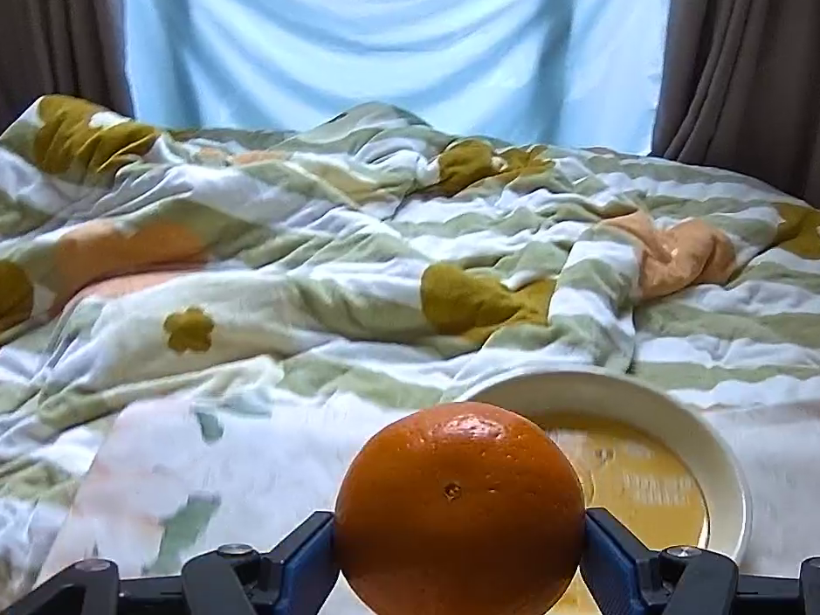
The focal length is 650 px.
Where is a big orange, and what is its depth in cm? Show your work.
Location: (458, 508)
Edges: (342, 482), (578, 561)
Apparent span = √((578 - 342)² + (561 - 482)²) = 249 px
Real span ≈ 5.2 cm
Depth = focal length × real span / apparent span = 650 × 5.2 / 249 = 13.6 cm
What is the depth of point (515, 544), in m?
0.124
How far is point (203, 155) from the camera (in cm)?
99.4
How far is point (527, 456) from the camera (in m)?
0.131
